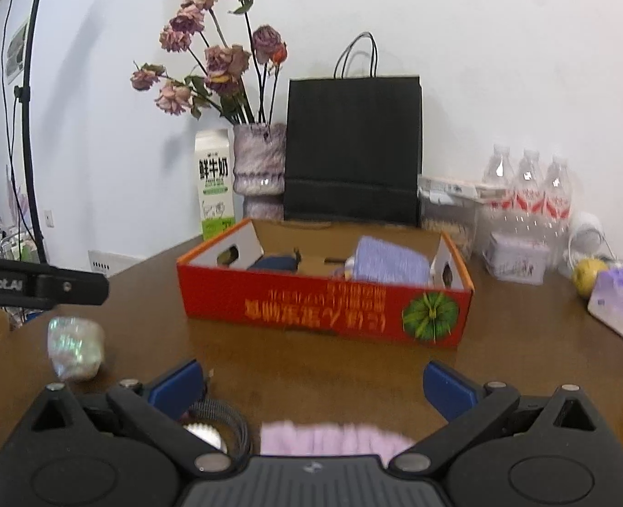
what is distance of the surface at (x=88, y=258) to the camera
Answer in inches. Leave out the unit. 47.9
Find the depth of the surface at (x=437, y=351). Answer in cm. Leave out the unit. 33.0
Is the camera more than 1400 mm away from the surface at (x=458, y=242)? No
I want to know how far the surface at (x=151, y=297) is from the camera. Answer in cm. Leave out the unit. 45.3
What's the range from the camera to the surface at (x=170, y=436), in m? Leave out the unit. 0.059
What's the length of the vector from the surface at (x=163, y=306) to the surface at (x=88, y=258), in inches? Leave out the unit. 42.6
